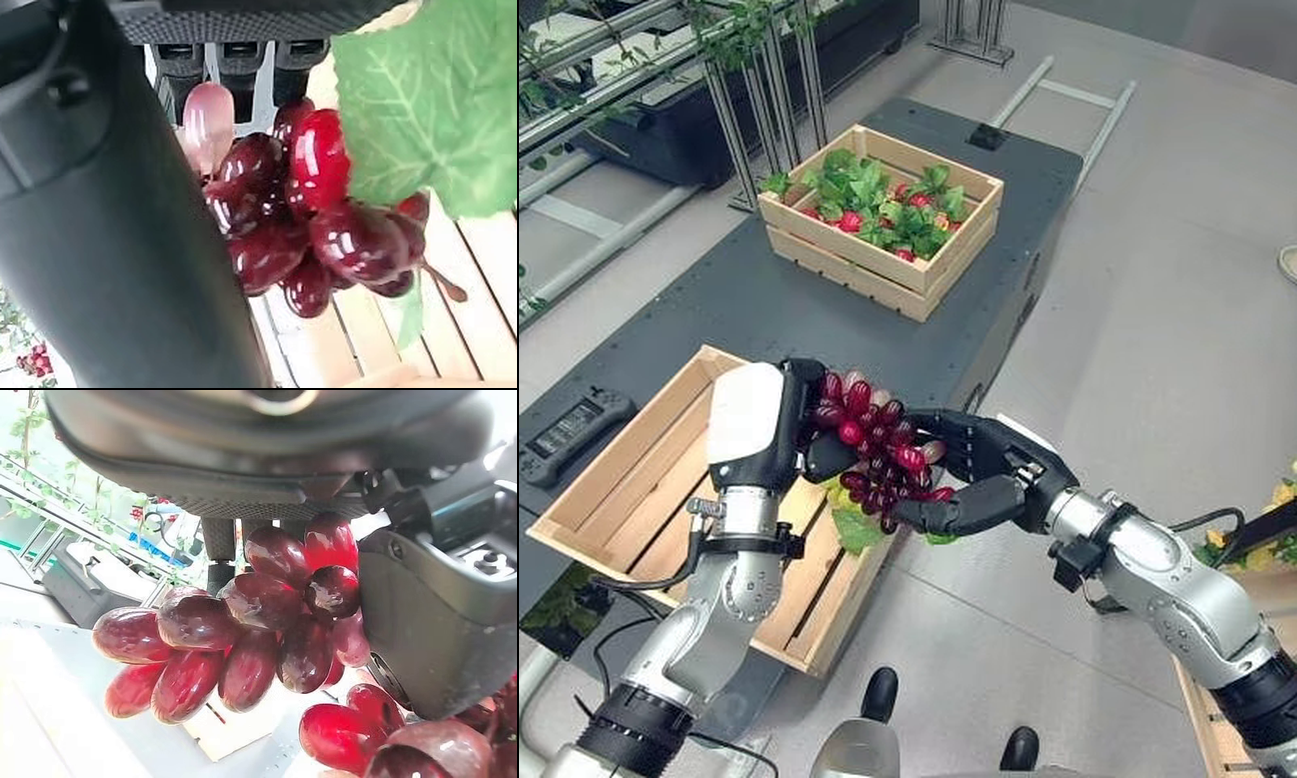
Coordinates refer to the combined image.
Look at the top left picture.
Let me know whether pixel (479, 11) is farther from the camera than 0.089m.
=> yep
